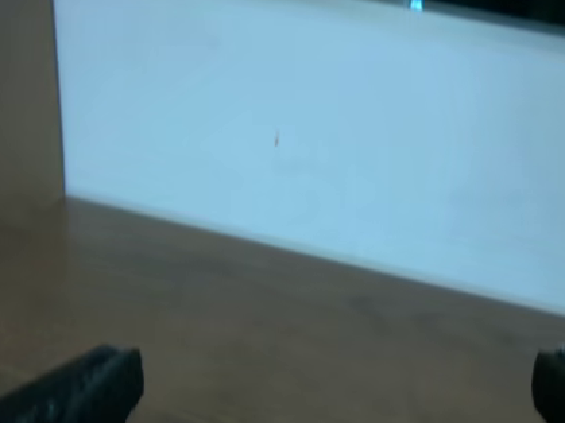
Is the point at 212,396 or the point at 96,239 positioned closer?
the point at 212,396

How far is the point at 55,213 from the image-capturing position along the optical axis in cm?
71.0

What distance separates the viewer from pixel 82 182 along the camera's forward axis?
75.5 cm

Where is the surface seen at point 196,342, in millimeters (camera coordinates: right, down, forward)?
(-89, 139, 477)

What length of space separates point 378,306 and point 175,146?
380 mm

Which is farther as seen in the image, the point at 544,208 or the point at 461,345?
the point at 544,208

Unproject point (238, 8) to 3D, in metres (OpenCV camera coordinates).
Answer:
(-0.057, -0.267, 0.591)

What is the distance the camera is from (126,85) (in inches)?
26.55

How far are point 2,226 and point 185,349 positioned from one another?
36.0 cm

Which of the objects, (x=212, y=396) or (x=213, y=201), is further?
(x=213, y=201)

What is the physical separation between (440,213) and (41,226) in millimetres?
567

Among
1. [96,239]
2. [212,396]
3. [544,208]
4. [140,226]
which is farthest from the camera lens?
[140,226]

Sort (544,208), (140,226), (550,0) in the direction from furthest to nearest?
(140,226)
(544,208)
(550,0)

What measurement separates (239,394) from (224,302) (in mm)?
146

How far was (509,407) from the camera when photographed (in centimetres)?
42.7

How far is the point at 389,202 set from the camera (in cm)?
62.2

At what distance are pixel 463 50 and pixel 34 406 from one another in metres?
0.578

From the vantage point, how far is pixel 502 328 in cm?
55.7

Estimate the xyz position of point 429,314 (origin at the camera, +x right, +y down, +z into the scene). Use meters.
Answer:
(0.198, 0.139, 0.566)

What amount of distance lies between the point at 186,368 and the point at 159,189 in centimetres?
34.9

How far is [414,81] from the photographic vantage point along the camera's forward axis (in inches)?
21.95

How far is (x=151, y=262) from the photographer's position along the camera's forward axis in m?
0.614

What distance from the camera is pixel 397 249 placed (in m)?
0.643
